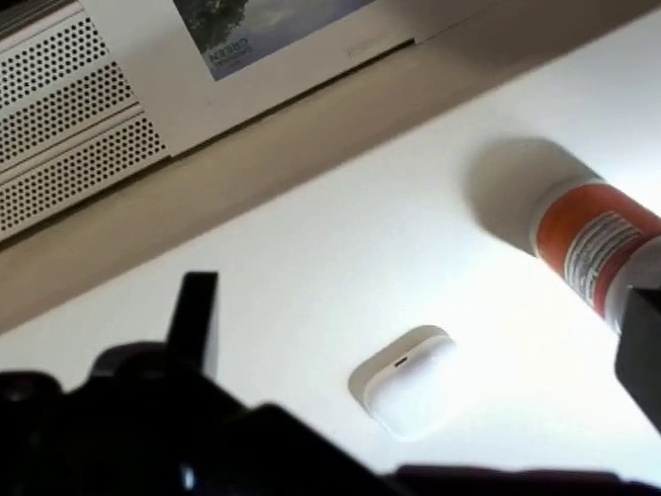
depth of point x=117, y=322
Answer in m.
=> Point x=117, y=322 sits about 0.359 meters away.
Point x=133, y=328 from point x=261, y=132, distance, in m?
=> Somewhere around 0.172 meters.
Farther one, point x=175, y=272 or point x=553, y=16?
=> That's point x=553, y=16.
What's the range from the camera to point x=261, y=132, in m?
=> I'd say 0.479 meters.
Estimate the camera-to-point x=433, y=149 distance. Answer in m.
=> The depth is 0.349 meters.
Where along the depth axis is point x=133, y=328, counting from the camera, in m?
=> Roughly 0.362 meters from the viewpoint.
